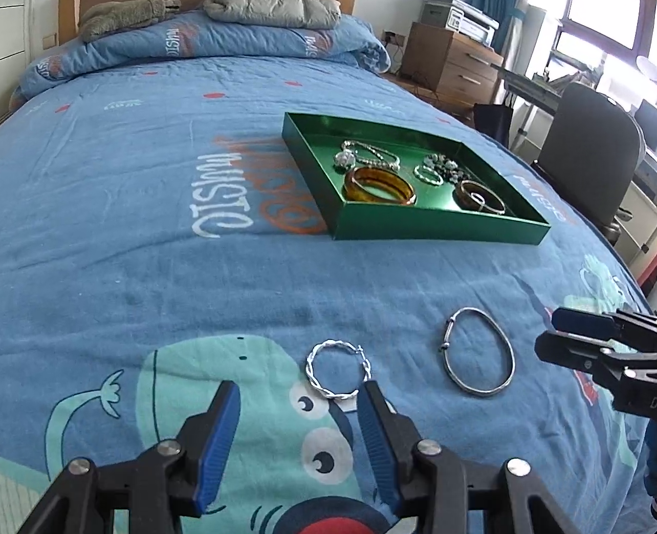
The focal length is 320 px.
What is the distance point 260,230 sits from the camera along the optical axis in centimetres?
23.7

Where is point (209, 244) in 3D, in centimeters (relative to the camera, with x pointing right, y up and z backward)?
(-8.6, 1.7, -21.7)

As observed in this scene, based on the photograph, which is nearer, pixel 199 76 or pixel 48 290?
pixel 48 290

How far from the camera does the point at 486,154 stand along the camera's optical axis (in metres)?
0.586

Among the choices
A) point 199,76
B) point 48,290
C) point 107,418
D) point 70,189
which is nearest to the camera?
point 107,418

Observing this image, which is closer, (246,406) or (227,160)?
(246,406)

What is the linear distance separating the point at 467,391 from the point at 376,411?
0.126m

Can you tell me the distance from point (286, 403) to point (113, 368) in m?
0.102

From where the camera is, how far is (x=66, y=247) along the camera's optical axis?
0.620 feet

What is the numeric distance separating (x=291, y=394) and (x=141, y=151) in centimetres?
32.6

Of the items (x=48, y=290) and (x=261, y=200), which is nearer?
(x=48, y=290)

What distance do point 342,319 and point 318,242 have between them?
0.069 m

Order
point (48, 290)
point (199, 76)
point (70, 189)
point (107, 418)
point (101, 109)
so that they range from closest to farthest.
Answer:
point (107, 418) < point (48, 290) < point (70, 189) < point (101, 109) < point (199, 76)

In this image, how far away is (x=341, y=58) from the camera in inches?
45.70

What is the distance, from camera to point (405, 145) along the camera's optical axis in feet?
1.458

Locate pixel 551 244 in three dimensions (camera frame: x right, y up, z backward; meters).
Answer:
(0.322, 0.042, -0.370)

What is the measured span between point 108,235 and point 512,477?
27.9 cm

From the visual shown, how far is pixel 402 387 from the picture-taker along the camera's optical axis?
178 mm

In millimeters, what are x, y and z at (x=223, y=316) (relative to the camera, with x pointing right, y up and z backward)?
(-63, -29, -181)

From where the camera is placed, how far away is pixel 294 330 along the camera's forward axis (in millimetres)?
187

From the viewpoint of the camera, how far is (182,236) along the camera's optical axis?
0.217m

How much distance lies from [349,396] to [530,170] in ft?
2.521

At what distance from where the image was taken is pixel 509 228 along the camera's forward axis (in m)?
0.305
